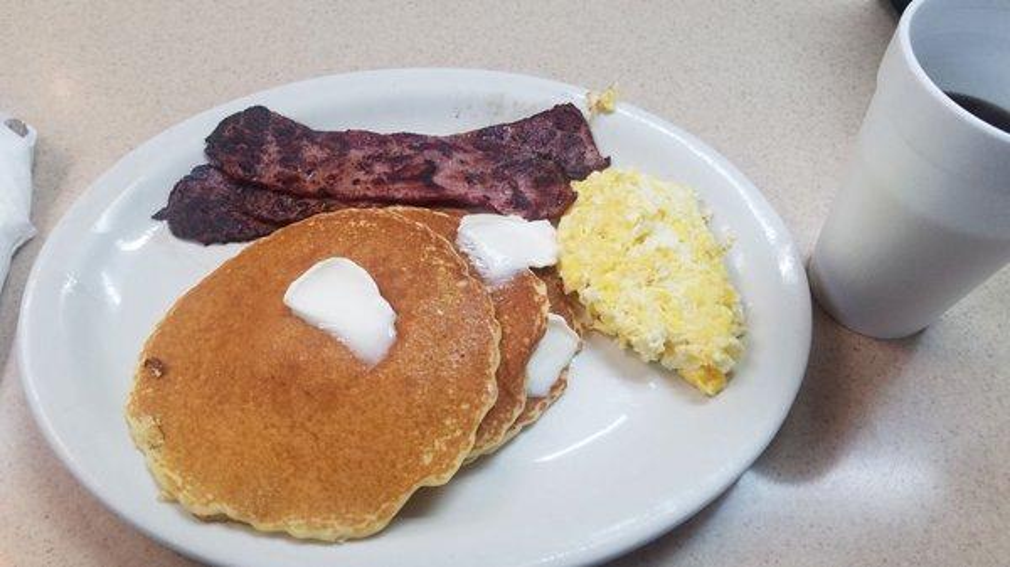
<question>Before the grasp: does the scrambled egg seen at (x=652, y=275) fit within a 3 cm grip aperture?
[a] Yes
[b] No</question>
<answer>[b] No</answer>
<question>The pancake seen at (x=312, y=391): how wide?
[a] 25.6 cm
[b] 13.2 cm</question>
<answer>[b] 13.2 cm</answer>
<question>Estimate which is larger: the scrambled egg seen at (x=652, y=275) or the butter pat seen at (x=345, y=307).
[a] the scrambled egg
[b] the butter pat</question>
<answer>[a] the scrambled egg</answer>
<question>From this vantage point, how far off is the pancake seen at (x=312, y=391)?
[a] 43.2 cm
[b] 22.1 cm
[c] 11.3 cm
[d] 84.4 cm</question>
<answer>[a] 43.2 cm</answer>
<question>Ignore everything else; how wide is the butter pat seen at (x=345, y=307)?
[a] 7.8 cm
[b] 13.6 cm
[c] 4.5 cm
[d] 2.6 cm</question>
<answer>[d] 2.6 cm</answer>
